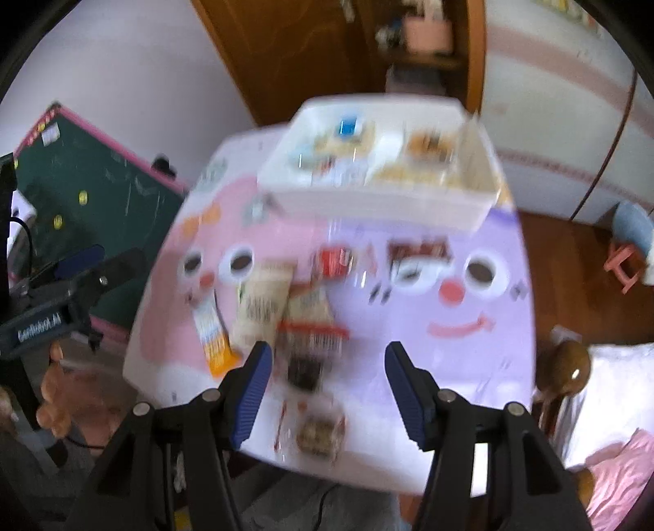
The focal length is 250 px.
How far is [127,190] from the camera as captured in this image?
20.98 inches

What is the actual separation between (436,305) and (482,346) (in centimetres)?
7.7

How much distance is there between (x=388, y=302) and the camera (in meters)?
0.294

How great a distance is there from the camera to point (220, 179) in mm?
496

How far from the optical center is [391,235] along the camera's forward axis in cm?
33.1

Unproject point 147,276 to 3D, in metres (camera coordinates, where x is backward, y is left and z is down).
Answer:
(-0.604, 0.535, -0.014)

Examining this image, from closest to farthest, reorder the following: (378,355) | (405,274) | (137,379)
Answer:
1. (378,355)
2. (405,274)
3. (137,379)

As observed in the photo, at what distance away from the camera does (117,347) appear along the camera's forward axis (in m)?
0.495

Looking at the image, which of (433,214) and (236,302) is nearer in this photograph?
(433,214)

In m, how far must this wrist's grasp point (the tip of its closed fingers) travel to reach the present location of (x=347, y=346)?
0.161

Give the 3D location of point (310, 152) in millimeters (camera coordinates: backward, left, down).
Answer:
(-397, 30, -226)

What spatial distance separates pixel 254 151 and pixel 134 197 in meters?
0.417

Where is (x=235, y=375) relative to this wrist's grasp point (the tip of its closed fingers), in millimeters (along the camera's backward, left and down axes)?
(38, 38, 1)

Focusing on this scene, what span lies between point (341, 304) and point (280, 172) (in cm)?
22.5

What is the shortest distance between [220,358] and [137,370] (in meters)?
0.229

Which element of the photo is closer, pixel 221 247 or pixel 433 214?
pixel 433 214

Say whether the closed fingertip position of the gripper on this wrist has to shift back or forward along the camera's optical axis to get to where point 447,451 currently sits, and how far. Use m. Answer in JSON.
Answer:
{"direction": "back", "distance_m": 0.079}

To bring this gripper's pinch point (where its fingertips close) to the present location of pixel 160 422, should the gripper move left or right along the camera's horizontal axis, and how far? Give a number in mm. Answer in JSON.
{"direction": "left", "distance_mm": 58}

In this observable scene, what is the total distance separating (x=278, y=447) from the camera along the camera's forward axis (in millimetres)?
249

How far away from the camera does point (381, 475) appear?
0.210 meters

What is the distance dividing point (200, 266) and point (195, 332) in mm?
118

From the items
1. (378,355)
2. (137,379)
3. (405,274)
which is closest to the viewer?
(378,355)

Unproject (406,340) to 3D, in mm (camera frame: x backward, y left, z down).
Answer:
(-270, -90, 67)

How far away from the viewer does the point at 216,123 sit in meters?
1.129

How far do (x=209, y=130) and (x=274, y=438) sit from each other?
1452mm

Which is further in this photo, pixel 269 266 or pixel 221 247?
pixel 221 247

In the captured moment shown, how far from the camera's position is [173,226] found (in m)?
0.475
